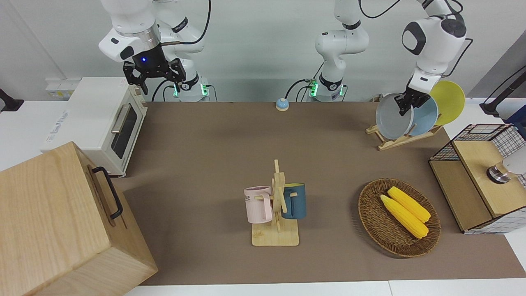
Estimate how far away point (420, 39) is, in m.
0.761
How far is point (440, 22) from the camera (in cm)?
71.2
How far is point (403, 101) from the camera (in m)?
0.947
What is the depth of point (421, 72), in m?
0.799
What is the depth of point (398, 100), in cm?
91.1
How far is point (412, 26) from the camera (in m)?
0.783
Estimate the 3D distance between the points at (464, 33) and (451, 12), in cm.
15.0
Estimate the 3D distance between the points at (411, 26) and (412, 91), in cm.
21.1
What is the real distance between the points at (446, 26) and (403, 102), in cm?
29.9
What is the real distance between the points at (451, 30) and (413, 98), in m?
0.254
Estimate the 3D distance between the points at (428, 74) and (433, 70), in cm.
1.8
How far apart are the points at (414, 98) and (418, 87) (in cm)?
12.9
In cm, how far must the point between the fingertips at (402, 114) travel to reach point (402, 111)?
3.3
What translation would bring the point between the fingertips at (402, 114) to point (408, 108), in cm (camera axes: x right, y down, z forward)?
0.5, -1.8, -3.3
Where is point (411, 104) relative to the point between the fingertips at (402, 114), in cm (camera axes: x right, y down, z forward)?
0.4, -3.0, -5.4
